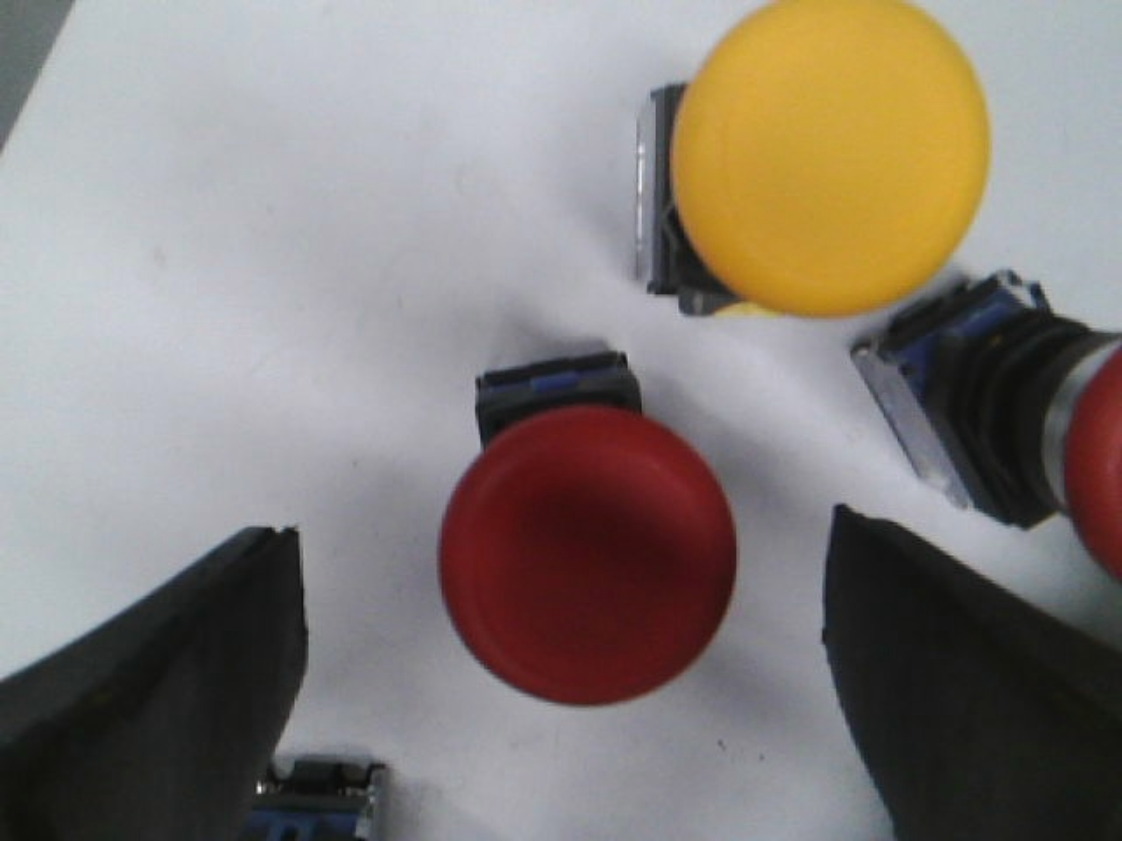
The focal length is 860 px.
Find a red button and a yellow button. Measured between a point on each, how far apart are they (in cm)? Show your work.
Red button: at (589, 535), depth ≈ 10.8 cm
Yellow button: at (831, 148), depth ≈ 10.3 cm
Offset in the image plane ≈ 5.5 cm
Depth offset = 10.8 - 10.3 = 0.5 cm
Distance = √(offset in the image plane² + depth offset²) = √(5.5² + 0.5²) = 5.5 cm
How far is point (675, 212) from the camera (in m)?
0.140
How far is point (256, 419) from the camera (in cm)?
17.9
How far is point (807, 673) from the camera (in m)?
0.192
